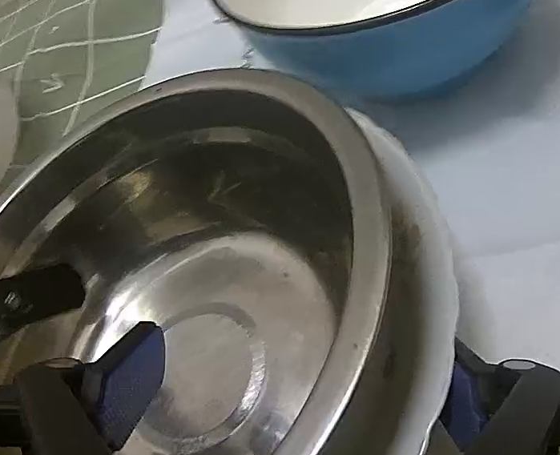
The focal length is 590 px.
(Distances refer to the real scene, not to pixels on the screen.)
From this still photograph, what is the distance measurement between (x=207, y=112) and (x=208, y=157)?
0.042ft

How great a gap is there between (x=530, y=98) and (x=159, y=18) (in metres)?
0.241

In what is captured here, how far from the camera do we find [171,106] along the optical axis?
0.171 meters

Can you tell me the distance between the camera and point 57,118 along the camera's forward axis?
337 millimetres

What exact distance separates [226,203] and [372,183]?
5.9 centimetres

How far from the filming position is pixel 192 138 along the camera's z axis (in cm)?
17.2

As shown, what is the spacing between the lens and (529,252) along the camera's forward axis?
17.1cm

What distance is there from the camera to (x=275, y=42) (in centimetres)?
19.5

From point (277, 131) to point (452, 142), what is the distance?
0.083 m

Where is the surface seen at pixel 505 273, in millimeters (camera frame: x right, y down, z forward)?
(67, 14, 170)

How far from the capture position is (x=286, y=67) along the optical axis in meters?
0.215

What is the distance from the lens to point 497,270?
172mm

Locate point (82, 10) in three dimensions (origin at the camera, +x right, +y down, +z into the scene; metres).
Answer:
(-0.153, -0.165, 0.421)

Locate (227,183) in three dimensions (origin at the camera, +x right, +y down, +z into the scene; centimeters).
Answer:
(-1.5, -1.2, 16.9)

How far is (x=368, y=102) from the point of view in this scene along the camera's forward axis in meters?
0.237

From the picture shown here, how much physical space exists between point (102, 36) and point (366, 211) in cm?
29.5

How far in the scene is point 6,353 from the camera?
0.169 metres

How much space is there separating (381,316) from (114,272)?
101mm
